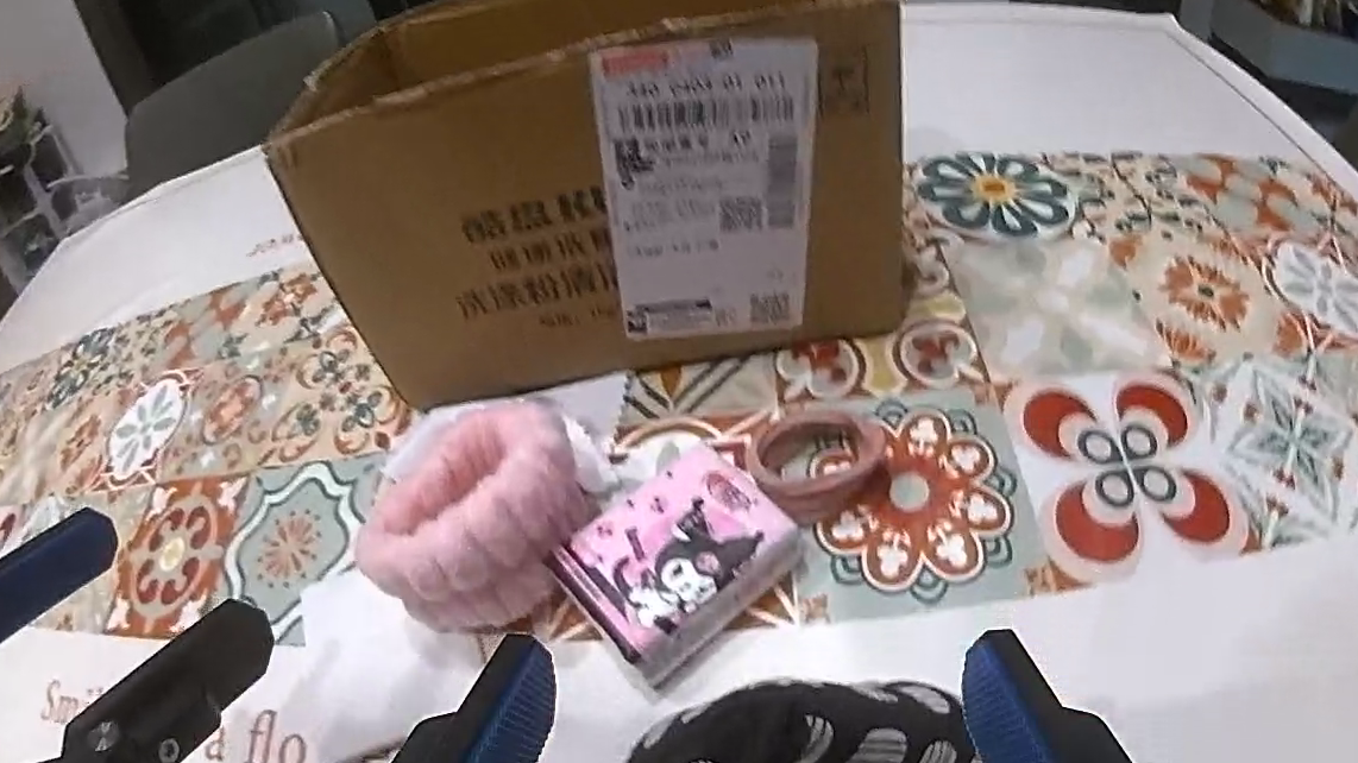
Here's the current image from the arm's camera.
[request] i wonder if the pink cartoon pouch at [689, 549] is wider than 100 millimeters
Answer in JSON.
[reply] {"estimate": false}
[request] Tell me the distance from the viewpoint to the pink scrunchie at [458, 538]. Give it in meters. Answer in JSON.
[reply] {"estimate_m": 0.216}
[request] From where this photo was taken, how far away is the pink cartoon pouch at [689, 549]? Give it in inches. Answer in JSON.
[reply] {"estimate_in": 9.4}
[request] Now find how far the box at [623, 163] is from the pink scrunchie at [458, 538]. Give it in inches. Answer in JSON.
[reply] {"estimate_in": 5.5}
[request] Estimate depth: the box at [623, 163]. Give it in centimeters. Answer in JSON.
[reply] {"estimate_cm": 24.2}
